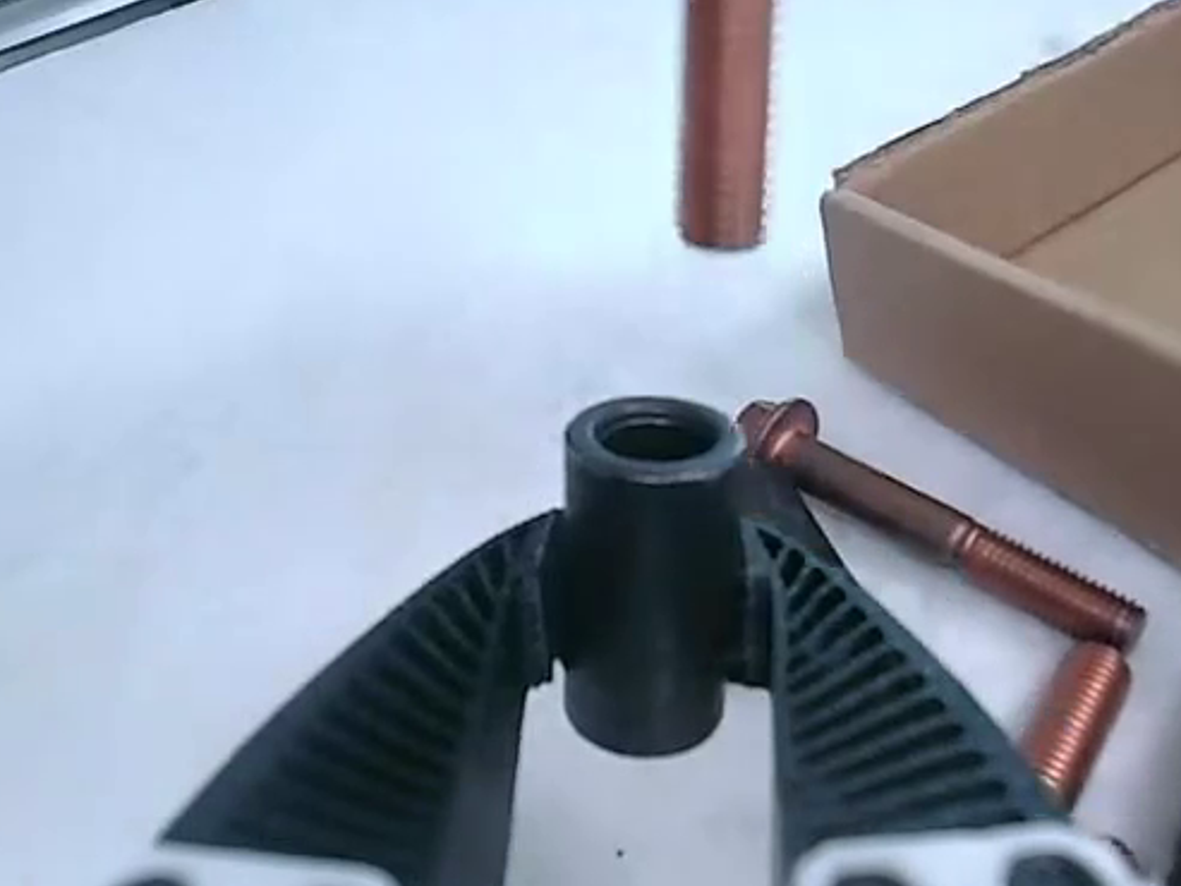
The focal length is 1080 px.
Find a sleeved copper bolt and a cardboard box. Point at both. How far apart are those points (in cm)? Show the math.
Sleeved copper bolt: pixel (1004, 568), depth ≈ 16.8 cm
Cardboard box: pixel (1122, 269), depth ≈ 24.1 cm
Offset in the image plane ≈ 7.3 cm
Depth offset = 24.1 − 16.8 = 7.3 cm
Total distance = √(offset in the image plane² + depth offset²) = √(7.3² + 7.3²) = 10.3 cm
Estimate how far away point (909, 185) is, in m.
0.22
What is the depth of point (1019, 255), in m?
0.25
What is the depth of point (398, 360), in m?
0.25
